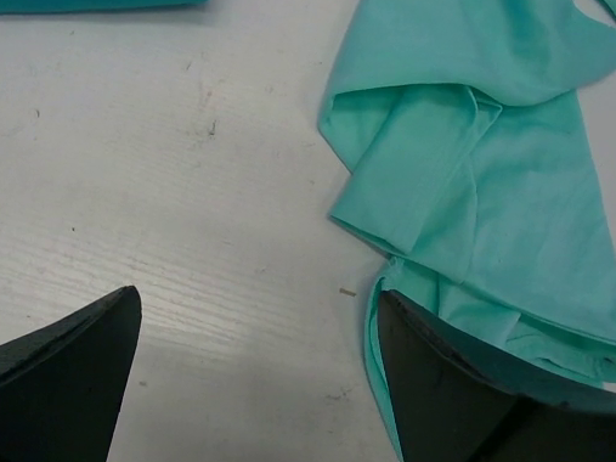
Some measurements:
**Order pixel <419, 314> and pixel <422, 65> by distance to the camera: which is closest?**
Pixel <419, 314>.

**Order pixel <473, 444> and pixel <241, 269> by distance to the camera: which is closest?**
Pixel <473, 444>.

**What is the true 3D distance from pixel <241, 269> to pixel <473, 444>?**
7.8 inches.

